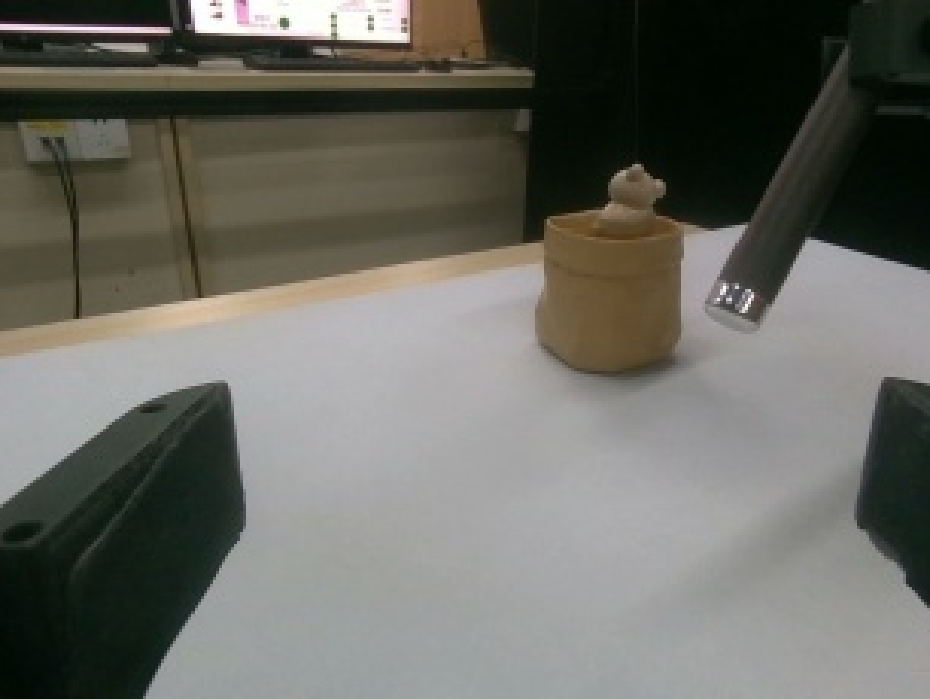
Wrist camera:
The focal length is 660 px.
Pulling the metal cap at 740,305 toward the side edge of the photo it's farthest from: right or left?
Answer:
Left.
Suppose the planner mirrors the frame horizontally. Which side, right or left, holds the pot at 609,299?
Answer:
Left.
